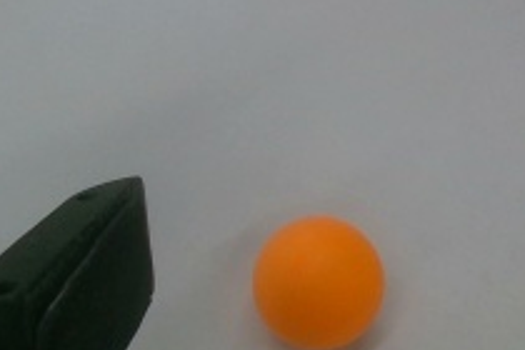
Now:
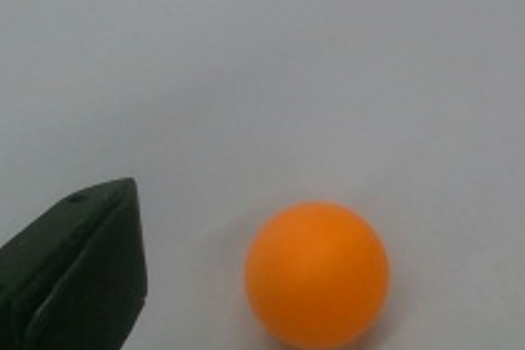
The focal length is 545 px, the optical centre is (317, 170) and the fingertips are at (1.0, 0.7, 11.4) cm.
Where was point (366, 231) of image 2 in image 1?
[362, 241]
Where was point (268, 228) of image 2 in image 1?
[273, 239]
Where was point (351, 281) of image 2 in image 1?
[349, 287]
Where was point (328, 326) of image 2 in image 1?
[329, 328]
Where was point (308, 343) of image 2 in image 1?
[310, 346]
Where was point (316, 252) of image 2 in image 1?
[316, 260]
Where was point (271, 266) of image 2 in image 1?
[275, 274]
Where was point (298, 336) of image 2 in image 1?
[301, 339]
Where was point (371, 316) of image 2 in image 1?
[368, 319]
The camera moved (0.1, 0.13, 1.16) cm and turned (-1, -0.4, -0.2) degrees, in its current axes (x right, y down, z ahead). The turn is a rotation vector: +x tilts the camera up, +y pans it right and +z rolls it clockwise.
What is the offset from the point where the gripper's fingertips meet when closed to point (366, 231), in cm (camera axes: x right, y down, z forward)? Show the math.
In image 1: (362, 241)
Lens distortion: small
Corrected for the turn = (362, 241) rotated by (1, 0.4, 0.2) degrees = (366, 232)
Disparity in y = 232 - 231 = 1 px, too small to triangulate
Estimated depth ≈ 14.6 cm
Right of the camera = (x - centre x) * depth / focal length = (366 - 317) * 14.6 / 545 = 1.3 cm
Down from the camera = (y - centre y) * depth / focal length = (231 - 170) * 14.6 / 545 = 1.6 cm
From the fingertips = (right, down, depth) - fingertips = (1.3, 1.6, 14.6) - (1.0, 0.7, 11.4) = (0.3, 0.9, 3.2) cm
Would the fingertips close on that exact spot? no
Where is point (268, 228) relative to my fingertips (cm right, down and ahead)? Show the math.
In image 1: (273, 239)
Lens distortion: small
Corrected for the turn = (273, 239) rotated by (1, 0.4, 0.2) degrees = (277, 229)
Disparity in x = 277 - 268 = 9 px, too small to triangulate
Estimated depth ≈ 14.6 cm
Right of the camera = (x - centre x) * depth / focal length = (268 - 317) * 14.6 / 545 = -1.3 cm
Down from the camera = (y - centre y) * depth / focal length = (228 - 170) * 14.6 / 545 = 1.6 cm
From the fingertips = (right, down, depth) - fingertips = (-1.3, 1.6, 14.6) - (1.0, 0.7, 11.4) = (-2.3, 0.9, 3.2) cm
Would the fingertips close on that exact spot? no
